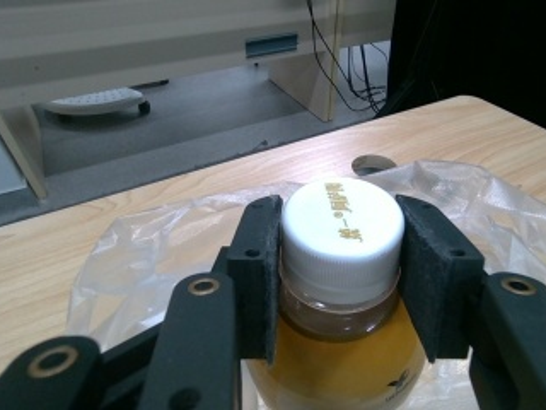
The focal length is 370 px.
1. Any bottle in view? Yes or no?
Yes
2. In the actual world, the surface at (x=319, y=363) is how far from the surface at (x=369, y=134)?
39.3 centimeters
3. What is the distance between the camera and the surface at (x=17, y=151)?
120.9 centimeters
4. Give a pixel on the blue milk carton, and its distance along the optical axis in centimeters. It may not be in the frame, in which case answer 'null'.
null
